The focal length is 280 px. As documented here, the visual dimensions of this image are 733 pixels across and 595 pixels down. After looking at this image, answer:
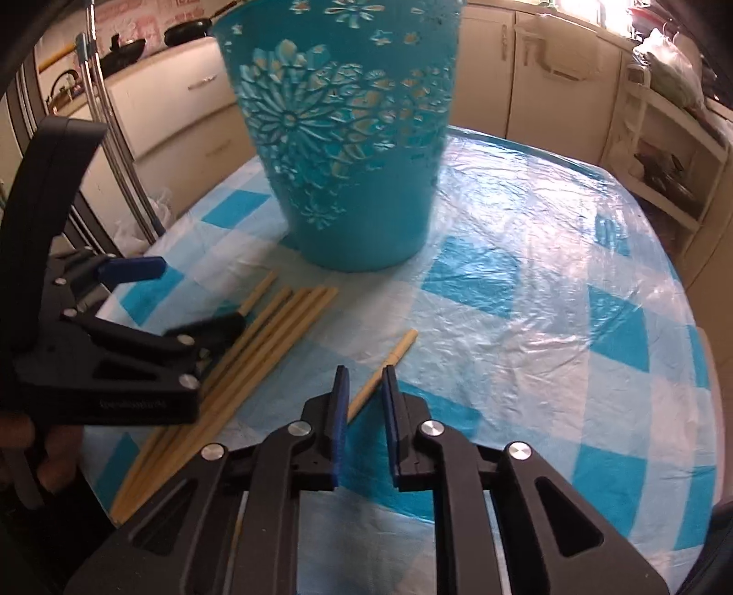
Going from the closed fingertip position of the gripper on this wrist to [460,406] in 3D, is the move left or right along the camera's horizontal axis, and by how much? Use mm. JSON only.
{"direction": "right", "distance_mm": 41}

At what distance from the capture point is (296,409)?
0.402 ft

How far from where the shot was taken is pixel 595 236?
0.588 feet

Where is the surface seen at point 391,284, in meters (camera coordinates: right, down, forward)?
(0.015, -0.013, 0.165)

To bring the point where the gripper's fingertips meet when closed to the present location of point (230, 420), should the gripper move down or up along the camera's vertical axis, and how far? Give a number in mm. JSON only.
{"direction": "down", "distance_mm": 20}

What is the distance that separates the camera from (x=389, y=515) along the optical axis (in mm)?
90

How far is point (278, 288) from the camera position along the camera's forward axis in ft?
0.562

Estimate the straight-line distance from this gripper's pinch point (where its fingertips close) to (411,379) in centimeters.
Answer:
2.0

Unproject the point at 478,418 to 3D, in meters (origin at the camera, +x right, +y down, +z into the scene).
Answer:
(0.050, 0.050, 0.113)

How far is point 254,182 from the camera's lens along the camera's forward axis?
0.867ft

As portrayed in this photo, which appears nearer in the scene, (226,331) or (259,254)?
(226,331)

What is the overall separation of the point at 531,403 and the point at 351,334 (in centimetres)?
9.9

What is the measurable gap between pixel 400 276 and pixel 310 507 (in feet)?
0.439

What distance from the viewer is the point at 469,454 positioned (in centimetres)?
6.5

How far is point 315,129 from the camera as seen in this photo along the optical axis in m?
0.097

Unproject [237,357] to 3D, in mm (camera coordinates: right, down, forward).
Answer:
(-71, 28, 141)

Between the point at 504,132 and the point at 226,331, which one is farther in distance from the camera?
the point at 504,132

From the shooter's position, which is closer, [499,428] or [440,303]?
[499,428]

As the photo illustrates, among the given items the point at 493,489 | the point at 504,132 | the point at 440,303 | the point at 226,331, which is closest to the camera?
the point at 493,489

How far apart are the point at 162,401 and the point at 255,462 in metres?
0.041

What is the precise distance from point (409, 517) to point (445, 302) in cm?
11.2

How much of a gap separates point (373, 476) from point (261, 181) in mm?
284

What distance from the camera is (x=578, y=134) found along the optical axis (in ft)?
1.994

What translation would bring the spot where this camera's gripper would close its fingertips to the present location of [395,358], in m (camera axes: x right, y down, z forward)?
(0.013, -0.011, 0.005)

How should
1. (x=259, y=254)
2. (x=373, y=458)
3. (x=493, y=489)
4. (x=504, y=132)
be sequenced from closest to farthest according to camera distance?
(x=493, y=489)
(x=373, y=458)
(x=259, y=254)
(x=504, y=132)

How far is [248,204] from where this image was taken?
0.780 feet

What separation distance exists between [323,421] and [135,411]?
68mm
